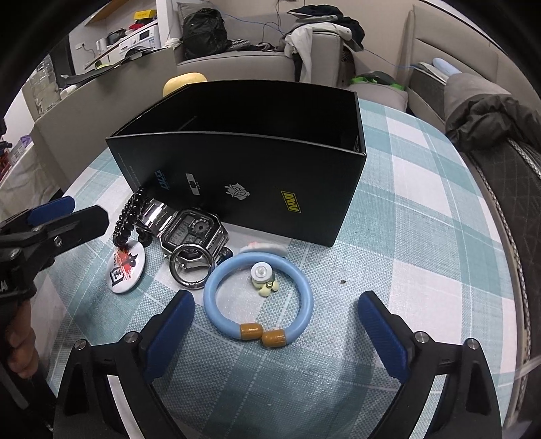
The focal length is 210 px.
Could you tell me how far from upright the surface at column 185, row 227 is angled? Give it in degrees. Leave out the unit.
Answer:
86
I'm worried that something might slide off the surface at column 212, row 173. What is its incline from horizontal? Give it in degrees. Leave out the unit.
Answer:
89
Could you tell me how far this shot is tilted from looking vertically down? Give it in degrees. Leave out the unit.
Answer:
39
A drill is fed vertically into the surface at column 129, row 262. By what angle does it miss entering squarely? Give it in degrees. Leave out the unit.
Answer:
4
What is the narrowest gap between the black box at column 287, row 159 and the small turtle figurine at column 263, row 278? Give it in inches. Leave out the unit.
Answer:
1
